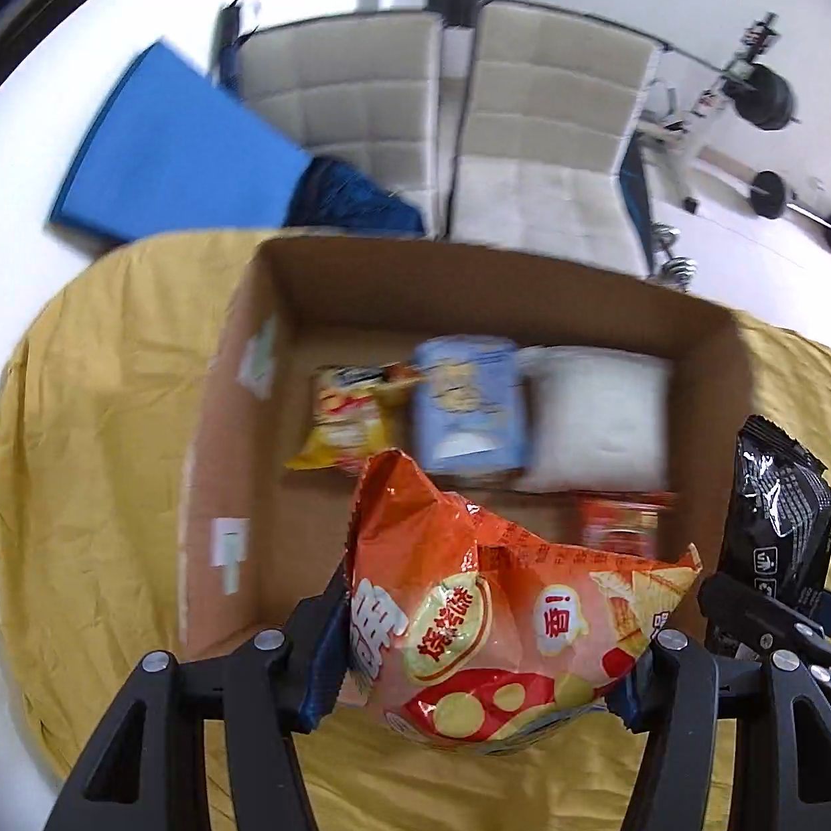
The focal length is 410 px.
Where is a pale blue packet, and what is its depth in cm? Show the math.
Pixel: (469, 412)
Edge pixels: (410, 409), (526, 405)
Apparent size = sqrt((526 - 410)**2 + (409 - 405)**2) = 116 px
Real size ~ 8.6 cm
Distance = focal length * real size / apparent size = 410 * 8.6 / 116 = 30.4 cm
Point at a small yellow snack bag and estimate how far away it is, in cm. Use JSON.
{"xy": [345, 425], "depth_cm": 28.9}
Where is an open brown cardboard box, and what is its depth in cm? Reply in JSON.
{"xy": [251, 425], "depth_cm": 26.8}
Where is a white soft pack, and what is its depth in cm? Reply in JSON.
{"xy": [599, 412], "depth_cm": 28.6}
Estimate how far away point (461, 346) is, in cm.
30.7
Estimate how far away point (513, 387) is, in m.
0.30
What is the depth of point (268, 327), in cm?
27.3
